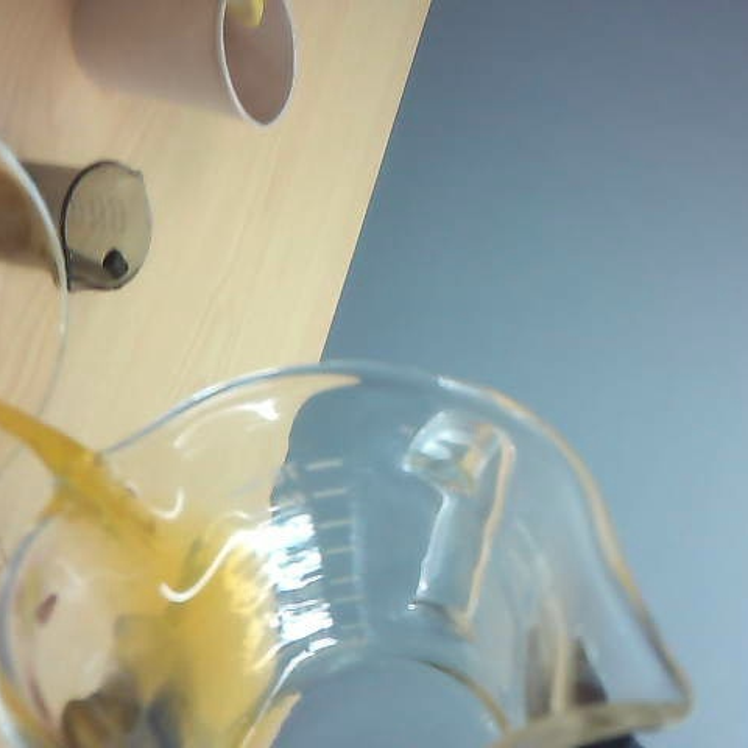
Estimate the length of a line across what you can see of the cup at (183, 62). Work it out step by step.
Physical size ≈ 10.9 cm
Opposite edges: (81, 62), (295, 62)
Size in pixels = 295 − 81 = 214 px
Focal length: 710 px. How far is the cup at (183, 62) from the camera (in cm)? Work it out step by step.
Distance from the camera = focal length × physical size ÷ size in pixels = 710 × 10.9 ÷ 214 = 36.2 cm
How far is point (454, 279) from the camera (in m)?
1.00
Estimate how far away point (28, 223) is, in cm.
30.4
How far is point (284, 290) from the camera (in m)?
0.63
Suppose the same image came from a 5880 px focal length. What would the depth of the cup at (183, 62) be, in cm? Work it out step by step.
Distance from the camera = focal length × physical size ÷ size in pixels = 5880 × 10.9 ÷ 214 = 299.5 cm
